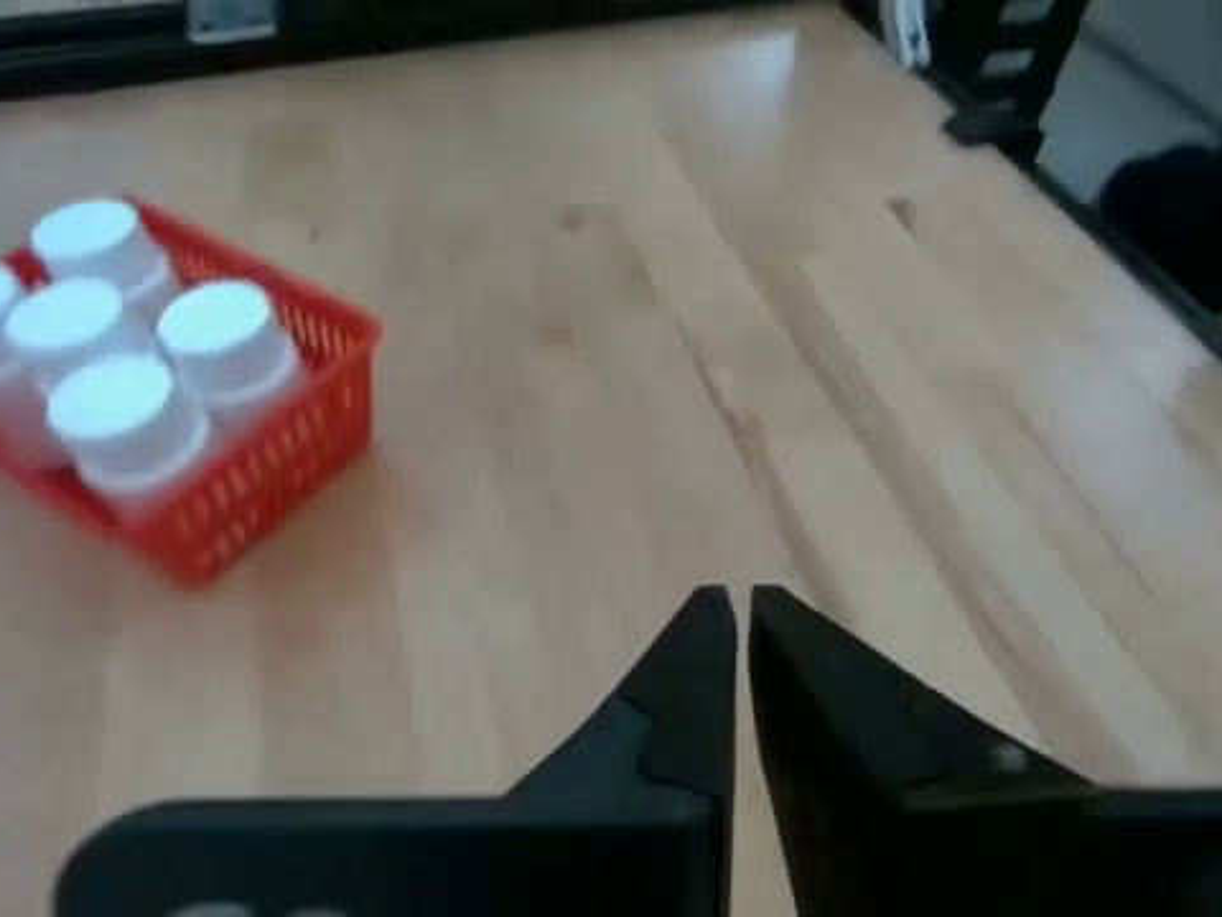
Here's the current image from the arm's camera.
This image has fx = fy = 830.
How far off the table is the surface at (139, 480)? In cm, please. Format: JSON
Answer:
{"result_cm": 5.2}
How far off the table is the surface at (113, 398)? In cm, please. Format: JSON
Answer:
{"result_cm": 7.2}
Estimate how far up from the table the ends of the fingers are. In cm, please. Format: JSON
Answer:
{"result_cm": 15.9}
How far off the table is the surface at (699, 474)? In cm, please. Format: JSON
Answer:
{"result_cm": 0.0}
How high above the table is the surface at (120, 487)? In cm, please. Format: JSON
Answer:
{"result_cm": 5.3}
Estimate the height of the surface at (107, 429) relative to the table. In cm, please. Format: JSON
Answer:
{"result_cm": 7.0}
